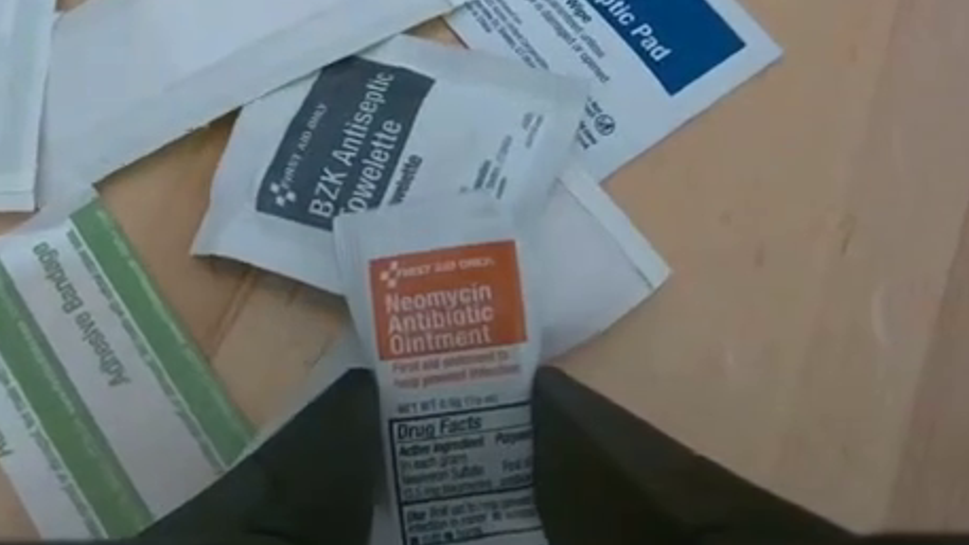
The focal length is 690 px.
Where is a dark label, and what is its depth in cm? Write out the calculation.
Pixel: (338, 166)
Opposite edges: (293, 118), (412, 178)
Size in the image = sqrt((412 - 293)^2 + (178 - 118)^2) = 133 px
True size: about 2.3 cm
Distance = focal length * true size / size in the image = 690 * 2.3 / 133 = 11.9 cm
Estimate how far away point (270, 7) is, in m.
0.125
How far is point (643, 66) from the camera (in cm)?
12.6
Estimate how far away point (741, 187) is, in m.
0.121
